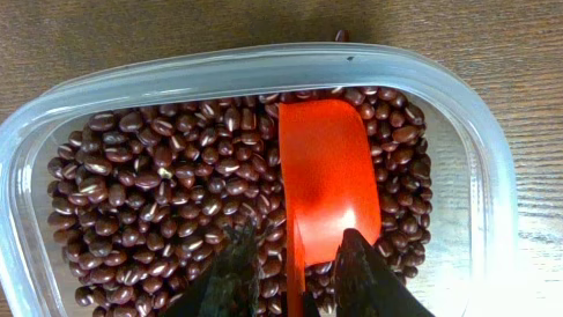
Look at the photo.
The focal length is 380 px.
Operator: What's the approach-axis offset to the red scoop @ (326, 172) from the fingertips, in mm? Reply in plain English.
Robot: Ignoring sideways offset, the red scoop @ (326, 172) is ahead of the fingertips along the gripper's axis by 24 millimetres.
